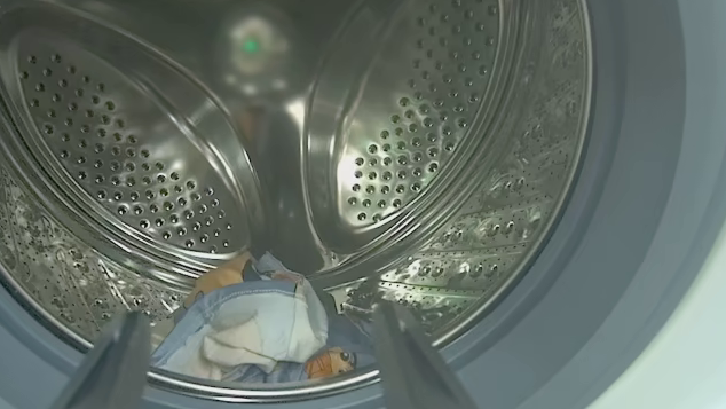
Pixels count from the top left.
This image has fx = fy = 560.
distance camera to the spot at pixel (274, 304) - 41.6 cm.
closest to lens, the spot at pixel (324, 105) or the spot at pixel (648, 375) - The spot at pixel (648, 375).
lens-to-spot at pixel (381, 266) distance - 59.8 cm.
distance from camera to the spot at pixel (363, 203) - 58.1 cm.
